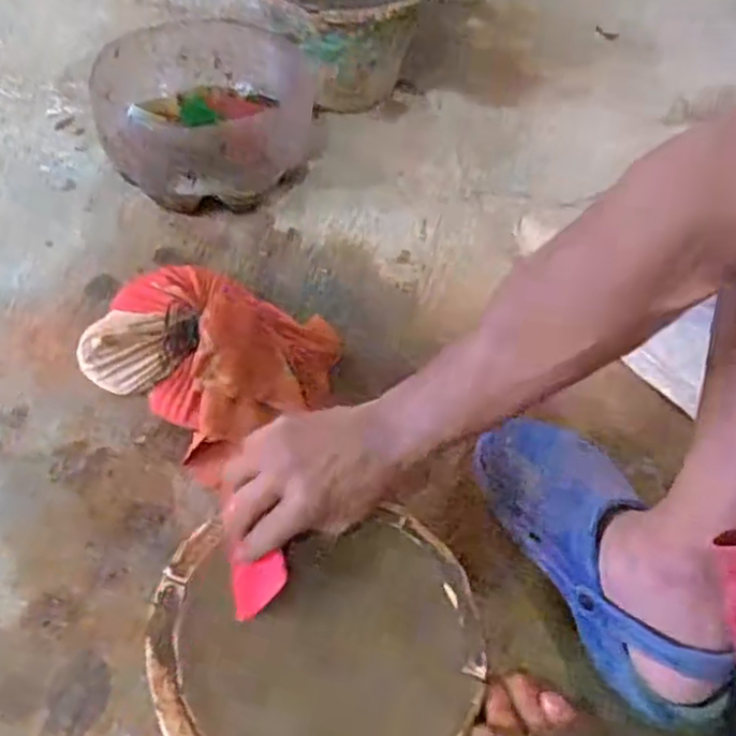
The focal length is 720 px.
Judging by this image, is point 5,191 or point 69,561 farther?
point 5,191

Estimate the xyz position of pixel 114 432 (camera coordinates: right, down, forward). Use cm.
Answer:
(-23.4, 6.0, 65.5)

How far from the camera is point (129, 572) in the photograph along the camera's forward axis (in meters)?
0.575

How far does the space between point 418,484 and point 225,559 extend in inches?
7.15

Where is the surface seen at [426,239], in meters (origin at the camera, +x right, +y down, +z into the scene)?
(0.067, -0.149, 0.852)

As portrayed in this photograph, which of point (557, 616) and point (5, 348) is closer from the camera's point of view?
point (557, 616)

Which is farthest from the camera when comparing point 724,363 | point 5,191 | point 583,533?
point 5,191

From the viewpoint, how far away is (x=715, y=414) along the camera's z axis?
0.495m

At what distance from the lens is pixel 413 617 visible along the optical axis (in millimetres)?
530

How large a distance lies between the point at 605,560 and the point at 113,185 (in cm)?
68.3

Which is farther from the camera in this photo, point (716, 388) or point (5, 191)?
point (5, 191)

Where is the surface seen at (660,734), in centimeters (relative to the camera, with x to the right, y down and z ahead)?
(20.9, 26.3, 52.4)

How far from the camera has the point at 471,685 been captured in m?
0.506

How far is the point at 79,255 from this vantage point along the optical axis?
0.798m

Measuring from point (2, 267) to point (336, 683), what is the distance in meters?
0.575

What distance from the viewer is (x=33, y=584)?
557mm

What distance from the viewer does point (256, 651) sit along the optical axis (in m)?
0.504

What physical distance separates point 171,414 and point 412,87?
62.5 centimetres

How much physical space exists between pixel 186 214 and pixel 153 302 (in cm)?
19.7

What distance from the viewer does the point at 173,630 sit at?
0.501 m

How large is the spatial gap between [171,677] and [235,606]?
63mm

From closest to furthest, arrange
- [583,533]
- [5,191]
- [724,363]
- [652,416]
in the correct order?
[724,363] → [583,533] → [652,416] → [5,191]

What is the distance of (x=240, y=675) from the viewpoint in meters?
0.492
